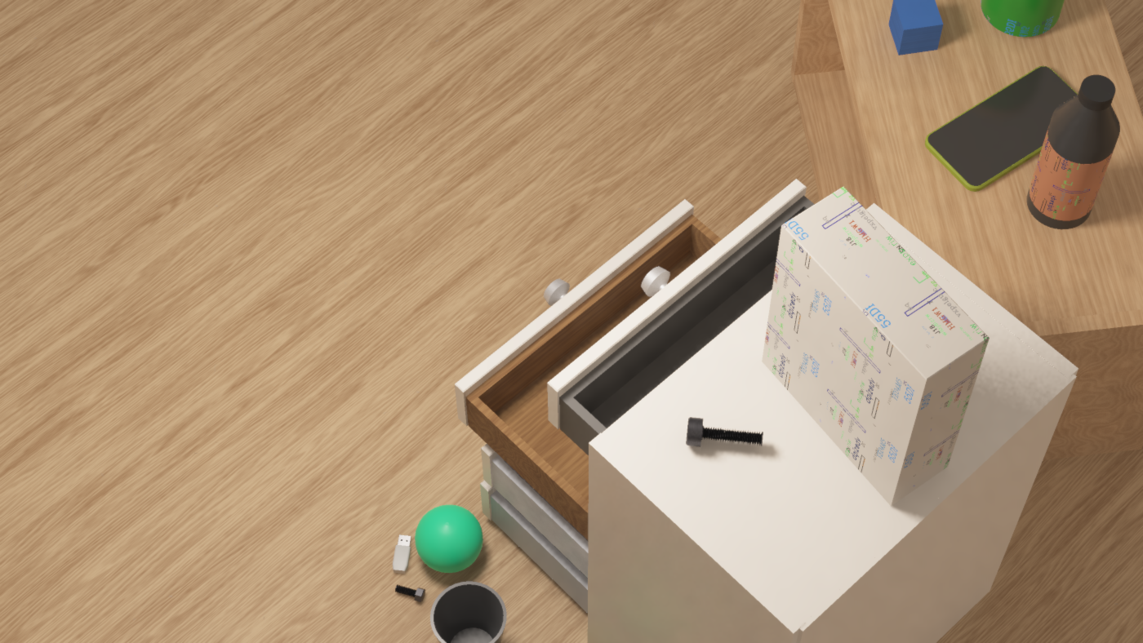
The vector from the bolt seen at x=717, y=434 to the box seen at x=870, y=345 has a length of 0.19m.
The vector from the spot at x=827, y=325 to the ball seen at x=448, y=538 has a length of 0.59m.
The vector from the spot at x=706, y=480 to the spot at x=455, y=0 has a length of 0.97m.
The vector from the spot at x=489, y=388 to the spot at x=25, y=554 has a length of 0.53m.
The vector from the spot at x=1072, y=170 to the spot at x=833, y=595 has a length of 0.52m.
The camera is separated from the box seen at x=870, y=345 by 1.53m.
The estimated depth of the ball seen at x=448, y=538 from the camera is 2.04m.
Depth-wise, the spot at x=455, y=0 exceeds the spot at x=833, y=595 by 0.85m.
